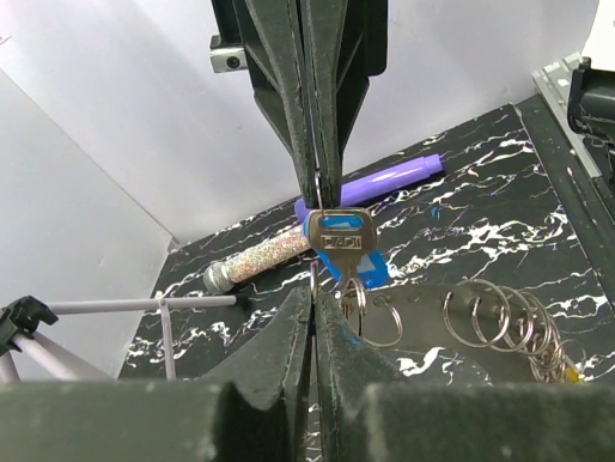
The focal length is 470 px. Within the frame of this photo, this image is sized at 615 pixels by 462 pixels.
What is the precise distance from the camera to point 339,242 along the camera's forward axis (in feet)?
0.527

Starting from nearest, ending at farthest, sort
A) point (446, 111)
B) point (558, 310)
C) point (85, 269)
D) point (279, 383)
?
point (279, 383), point (558, 310), point (446, 111), point (85, 269)

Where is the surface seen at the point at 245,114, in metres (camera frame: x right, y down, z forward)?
(-0.100, -0.190, 0.771)

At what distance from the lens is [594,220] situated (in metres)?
0.484

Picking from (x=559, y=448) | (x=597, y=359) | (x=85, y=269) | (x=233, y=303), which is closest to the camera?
(x=559, y=448)

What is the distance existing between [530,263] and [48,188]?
73.7 centimetres

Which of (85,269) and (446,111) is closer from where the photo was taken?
(446,111)

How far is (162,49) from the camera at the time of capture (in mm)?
711

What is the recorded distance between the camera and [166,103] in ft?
2.544

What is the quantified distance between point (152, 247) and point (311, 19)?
0.867 meters

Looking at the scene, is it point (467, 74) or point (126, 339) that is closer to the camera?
point (467, 74)

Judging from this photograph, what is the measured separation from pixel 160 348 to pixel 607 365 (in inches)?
24.50

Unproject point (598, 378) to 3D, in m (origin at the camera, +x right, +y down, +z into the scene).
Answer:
(0.242, 0.123, 0.377)

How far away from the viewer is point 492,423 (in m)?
0.032

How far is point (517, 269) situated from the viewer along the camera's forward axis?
0.492 m

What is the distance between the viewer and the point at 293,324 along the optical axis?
0.360ft

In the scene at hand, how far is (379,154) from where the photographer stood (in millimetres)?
799

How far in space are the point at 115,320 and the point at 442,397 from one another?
86.6cm

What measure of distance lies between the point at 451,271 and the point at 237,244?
1.396 ft

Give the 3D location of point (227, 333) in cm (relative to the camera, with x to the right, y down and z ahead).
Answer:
(-11.7, 15.0, 68.8)

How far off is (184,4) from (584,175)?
1.853 feet

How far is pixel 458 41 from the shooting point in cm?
66.4

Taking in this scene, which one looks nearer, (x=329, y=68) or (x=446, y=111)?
(x=329, y=68)
